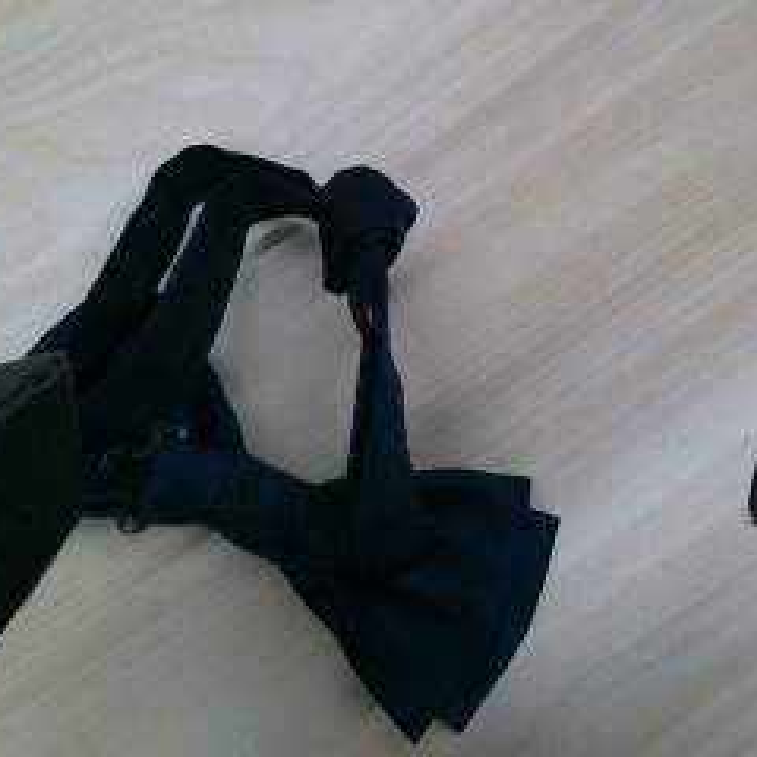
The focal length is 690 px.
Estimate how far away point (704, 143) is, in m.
0.161
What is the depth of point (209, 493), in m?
0.131
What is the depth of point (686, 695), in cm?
14.4
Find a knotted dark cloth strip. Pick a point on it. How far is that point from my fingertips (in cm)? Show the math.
Where the fingertips would meet: at (434, 418), depth ≈ 11.2 cm
Knotted dark cloth strip: at (408, 547), depth ≈ 13.4 cm
Forward = object depth - fingertip depth = 13.4 - 11.2 = 2.2 cm
Right of the fingertips ≈ -0.3 cm
Down from the fingertips ≈ 2.7 cm
Distance = √(forward² + right² + down²) = √(2.2² + (-0.3)² + 2.7²) = 3.5 cm
